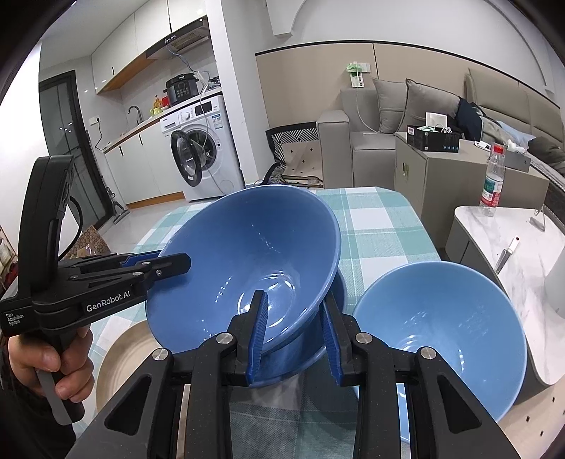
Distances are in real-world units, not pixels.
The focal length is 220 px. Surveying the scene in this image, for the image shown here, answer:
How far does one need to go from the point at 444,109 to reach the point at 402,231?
52.36 inches

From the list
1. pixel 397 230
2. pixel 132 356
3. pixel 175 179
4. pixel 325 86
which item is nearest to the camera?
pixel 132 356

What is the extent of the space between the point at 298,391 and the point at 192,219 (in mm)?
210

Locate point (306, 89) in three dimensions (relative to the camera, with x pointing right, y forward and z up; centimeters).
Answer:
(12.2, 154.8, 136.0)

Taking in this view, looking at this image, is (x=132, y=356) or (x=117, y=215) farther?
(x=117, y=215)

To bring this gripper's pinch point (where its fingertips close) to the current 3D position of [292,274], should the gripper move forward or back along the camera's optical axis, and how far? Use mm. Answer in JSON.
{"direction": "forward", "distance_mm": 73}

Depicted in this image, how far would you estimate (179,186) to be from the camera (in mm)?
1751

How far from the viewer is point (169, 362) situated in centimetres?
6.2

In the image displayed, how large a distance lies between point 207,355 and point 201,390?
0.017 meters

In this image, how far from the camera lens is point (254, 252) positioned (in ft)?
0.735

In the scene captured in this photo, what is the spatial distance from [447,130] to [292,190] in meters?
0.774

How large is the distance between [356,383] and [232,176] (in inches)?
68.71

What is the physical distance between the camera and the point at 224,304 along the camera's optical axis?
203 mm

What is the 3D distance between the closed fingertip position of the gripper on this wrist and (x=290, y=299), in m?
0.060

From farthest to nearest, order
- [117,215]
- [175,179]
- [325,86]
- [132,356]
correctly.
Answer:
[117,215], [175,179], [325,86], [132,356]

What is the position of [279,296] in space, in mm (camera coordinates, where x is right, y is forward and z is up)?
(-12, 197, -48)

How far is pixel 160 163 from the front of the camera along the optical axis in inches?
67.57

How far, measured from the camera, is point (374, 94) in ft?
4.378

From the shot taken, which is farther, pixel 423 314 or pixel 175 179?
pixel 175 179

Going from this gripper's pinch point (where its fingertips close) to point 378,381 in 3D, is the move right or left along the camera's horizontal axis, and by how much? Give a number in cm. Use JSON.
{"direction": "right", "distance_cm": 2.6}

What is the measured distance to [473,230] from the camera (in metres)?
0.445

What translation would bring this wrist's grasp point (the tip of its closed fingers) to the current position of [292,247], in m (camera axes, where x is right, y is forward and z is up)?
(-0.002, 0.074, 0.034)

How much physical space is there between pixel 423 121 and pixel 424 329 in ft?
4.764

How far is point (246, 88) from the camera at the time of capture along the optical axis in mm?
1322

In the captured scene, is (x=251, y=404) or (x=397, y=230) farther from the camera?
(x=397, y=230)

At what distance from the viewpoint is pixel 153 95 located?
1660 millimetres

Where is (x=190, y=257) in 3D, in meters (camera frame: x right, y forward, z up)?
(-0.102, 0.201, -0.013)
